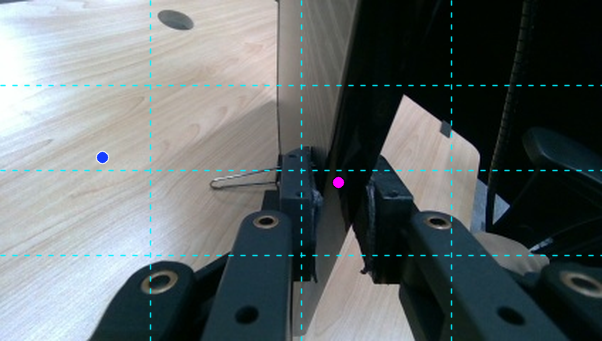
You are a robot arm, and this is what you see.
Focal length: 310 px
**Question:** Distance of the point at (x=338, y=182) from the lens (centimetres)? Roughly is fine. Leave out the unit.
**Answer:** 8

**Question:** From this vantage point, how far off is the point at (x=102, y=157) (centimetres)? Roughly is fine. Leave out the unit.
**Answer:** 27

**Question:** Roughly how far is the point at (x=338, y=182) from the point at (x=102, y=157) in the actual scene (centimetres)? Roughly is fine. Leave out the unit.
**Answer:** 27

